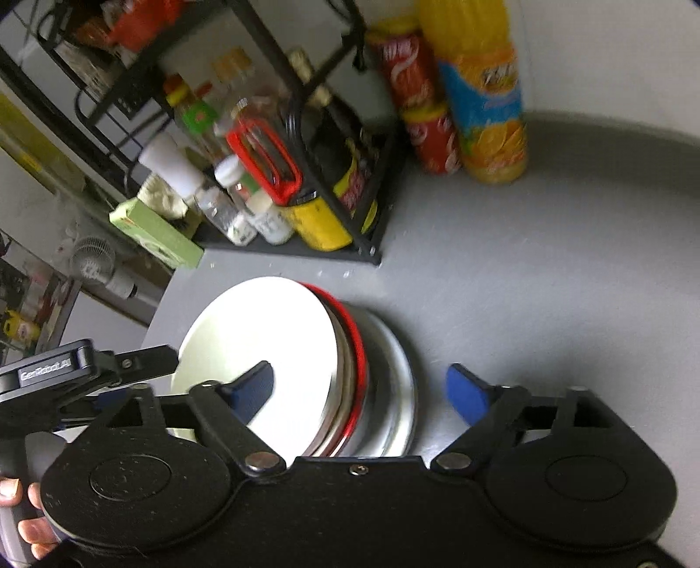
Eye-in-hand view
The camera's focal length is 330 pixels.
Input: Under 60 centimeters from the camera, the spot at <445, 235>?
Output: yes
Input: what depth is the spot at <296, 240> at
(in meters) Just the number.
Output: 0.40
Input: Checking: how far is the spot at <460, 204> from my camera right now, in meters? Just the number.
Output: 0.35
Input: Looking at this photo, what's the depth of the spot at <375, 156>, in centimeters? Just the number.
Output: 36
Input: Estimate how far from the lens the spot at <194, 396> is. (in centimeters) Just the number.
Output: 8
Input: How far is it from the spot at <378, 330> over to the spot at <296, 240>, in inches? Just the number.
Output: 8
